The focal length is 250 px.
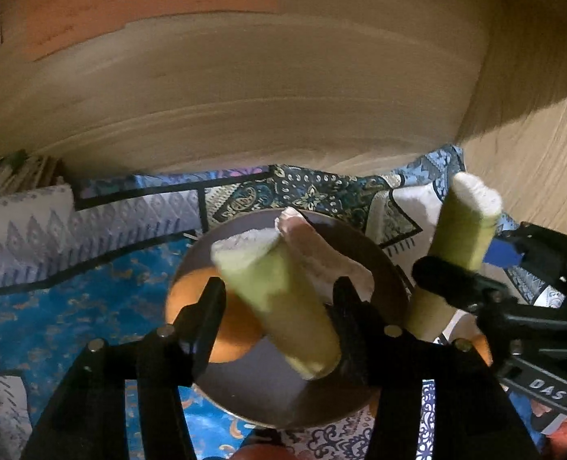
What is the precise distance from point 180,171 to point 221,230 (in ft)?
0.228

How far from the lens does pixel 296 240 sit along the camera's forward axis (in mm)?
214

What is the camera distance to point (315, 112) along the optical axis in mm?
224

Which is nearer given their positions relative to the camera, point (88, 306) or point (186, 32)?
point (186, 32)

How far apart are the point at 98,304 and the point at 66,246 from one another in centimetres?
6.0

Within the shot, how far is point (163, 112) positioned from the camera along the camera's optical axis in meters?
0.171

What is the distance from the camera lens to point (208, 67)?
15.7cm

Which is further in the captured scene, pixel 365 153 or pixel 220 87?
pixel 365 153

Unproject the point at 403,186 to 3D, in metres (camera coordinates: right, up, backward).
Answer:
(0.155, 0.055, -0.292)

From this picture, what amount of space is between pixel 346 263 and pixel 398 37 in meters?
0.232

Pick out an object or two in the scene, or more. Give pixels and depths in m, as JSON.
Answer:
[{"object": "dark round plate", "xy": [280, 399], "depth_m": 0.142}, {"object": "peeled pomelo segment", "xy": [320, 249], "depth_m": 0.211}]

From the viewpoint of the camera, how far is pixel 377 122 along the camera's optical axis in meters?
0.257

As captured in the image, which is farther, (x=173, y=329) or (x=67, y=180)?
(x=67, y=180)

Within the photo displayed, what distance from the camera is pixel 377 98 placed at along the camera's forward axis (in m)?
0.230

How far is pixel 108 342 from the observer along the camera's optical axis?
15.0cm

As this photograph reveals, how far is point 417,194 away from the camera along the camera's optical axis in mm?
322

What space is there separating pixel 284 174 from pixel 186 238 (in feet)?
0.392

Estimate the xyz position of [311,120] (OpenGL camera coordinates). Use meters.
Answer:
(0.029, 0.108, -0.230)
